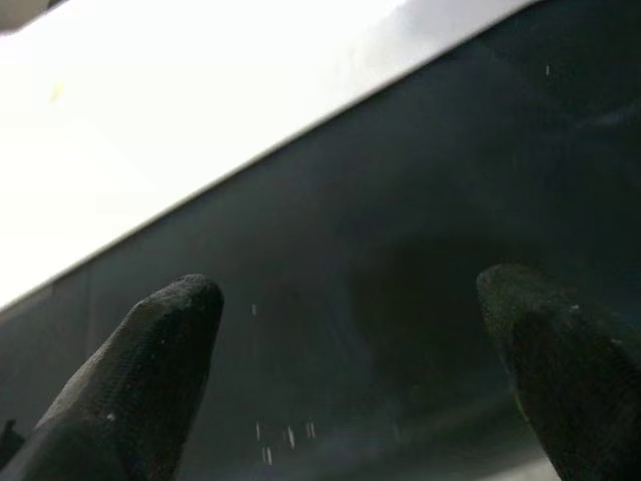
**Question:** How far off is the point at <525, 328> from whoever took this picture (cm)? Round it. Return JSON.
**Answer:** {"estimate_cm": 8}

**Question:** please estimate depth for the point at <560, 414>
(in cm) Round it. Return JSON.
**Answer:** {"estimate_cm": 7}

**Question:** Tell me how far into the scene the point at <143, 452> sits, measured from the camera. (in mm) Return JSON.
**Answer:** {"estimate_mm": 61}

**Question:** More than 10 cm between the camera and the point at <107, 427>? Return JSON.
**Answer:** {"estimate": false}

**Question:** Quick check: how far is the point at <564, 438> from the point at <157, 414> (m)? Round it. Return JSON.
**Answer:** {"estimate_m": 0.07}

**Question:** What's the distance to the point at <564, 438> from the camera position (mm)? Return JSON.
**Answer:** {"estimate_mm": 68}

